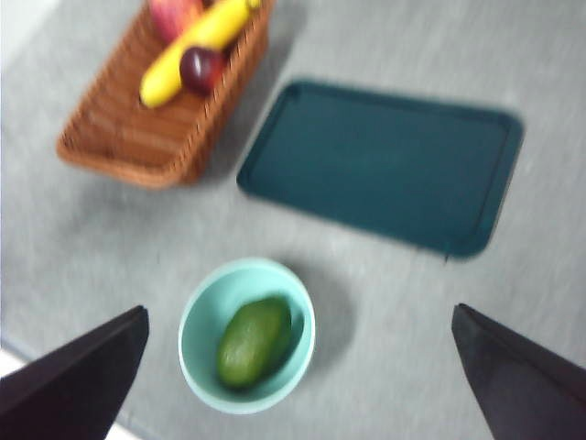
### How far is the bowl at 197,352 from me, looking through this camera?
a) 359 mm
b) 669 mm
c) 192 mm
a

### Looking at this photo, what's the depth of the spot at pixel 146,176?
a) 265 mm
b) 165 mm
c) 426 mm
c

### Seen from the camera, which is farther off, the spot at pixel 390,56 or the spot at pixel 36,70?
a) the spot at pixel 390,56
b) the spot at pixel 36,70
b

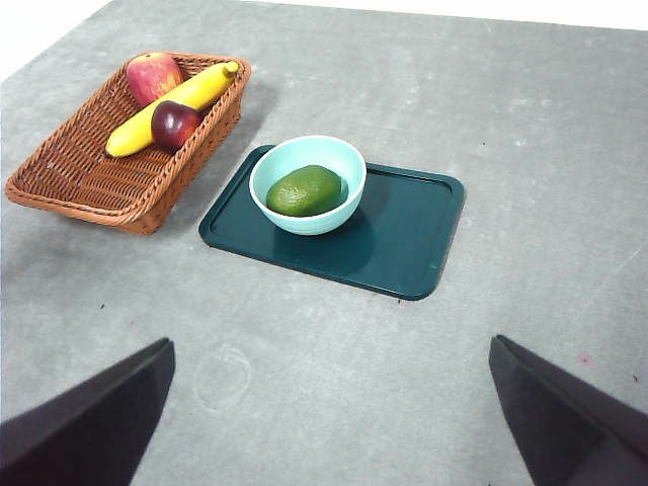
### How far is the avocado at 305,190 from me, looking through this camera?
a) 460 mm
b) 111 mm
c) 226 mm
a

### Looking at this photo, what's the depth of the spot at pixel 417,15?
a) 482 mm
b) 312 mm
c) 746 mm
c

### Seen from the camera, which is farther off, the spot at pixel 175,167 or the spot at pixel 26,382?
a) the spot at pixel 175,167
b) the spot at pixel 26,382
a

